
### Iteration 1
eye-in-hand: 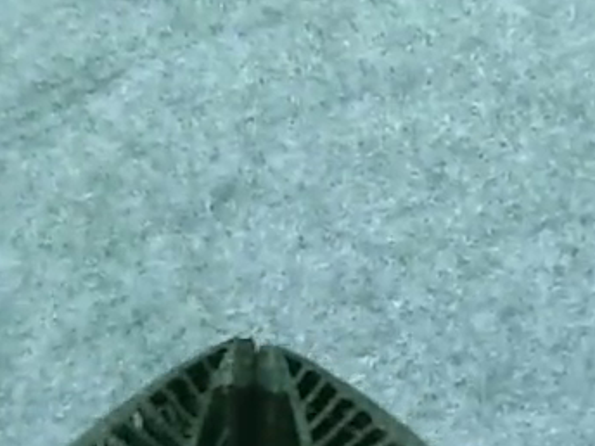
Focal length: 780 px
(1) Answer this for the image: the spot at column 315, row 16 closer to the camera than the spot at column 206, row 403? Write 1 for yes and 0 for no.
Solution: 0
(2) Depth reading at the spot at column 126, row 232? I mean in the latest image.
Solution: 0.18 m

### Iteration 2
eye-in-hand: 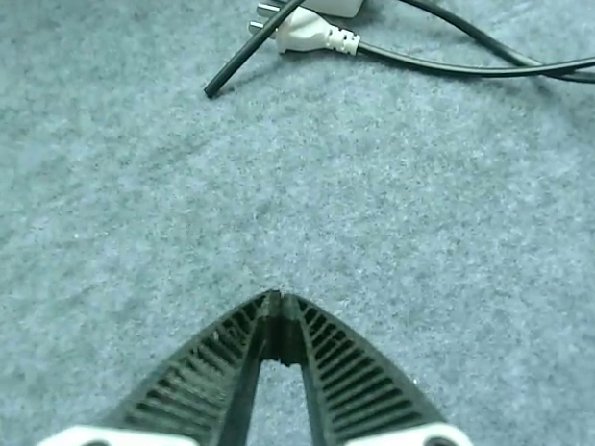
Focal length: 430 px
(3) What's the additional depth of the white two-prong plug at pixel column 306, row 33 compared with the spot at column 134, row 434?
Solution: 0.13 m
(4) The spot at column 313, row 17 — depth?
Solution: 0.21 m

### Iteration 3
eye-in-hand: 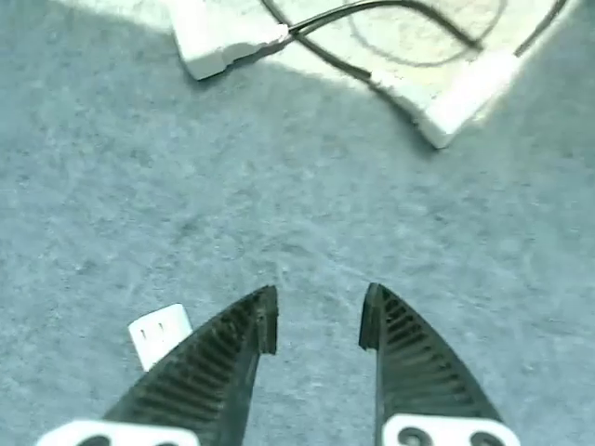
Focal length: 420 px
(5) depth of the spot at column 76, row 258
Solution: 0.27 m
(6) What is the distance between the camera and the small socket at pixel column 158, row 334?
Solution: 0.25 m
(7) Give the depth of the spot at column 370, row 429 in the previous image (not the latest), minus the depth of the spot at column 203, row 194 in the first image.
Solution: -0.10 m
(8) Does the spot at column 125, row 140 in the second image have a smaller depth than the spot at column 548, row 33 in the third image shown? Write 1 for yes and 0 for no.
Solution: 1
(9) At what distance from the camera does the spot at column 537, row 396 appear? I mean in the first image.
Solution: 0.16 m
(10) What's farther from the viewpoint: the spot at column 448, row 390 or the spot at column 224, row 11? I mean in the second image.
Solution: the spot at column 224, row 11
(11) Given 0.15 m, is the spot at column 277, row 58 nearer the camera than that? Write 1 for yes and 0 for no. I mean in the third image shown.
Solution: 0
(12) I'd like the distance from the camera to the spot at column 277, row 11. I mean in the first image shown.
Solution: 0.20 m
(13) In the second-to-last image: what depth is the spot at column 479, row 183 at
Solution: 0.18 m
